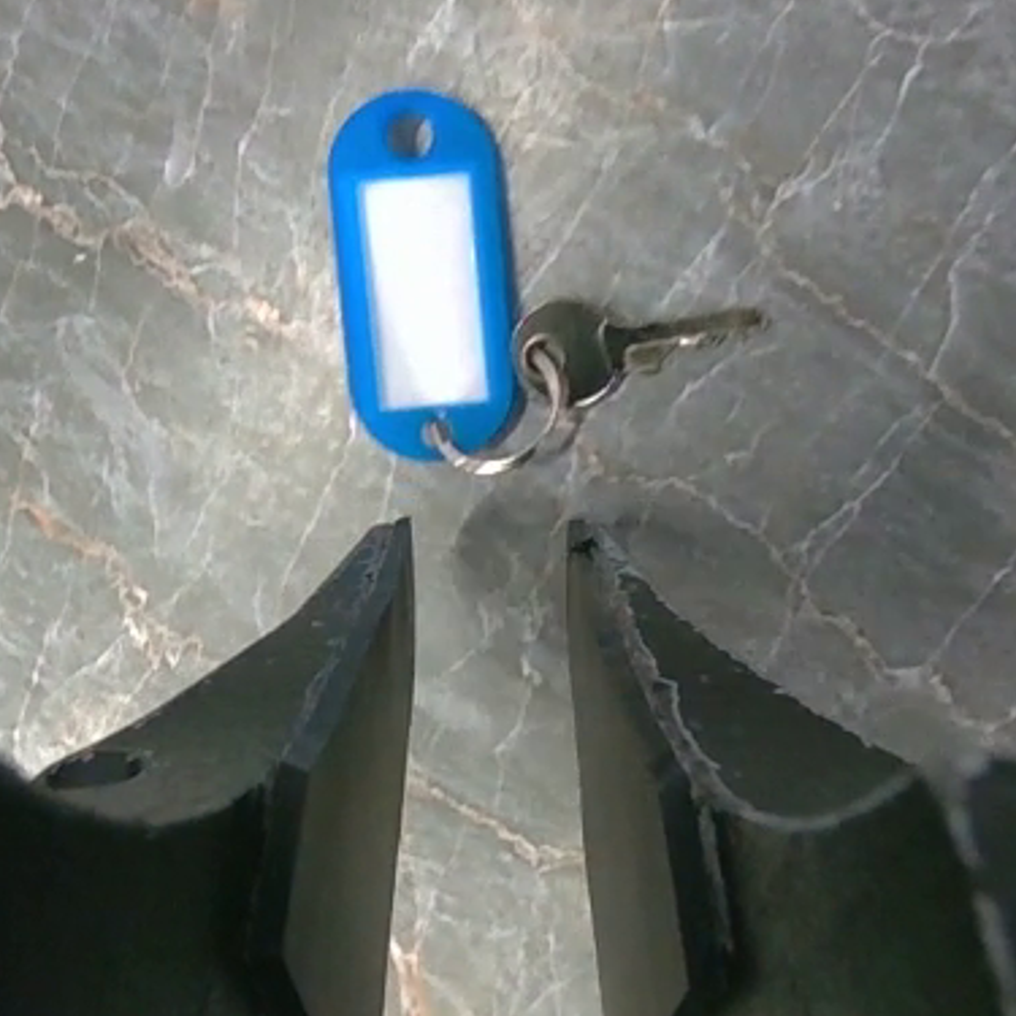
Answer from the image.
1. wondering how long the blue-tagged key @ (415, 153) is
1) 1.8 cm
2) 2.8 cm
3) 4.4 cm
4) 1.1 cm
3
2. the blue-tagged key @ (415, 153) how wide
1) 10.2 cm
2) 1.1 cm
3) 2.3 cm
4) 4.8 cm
3
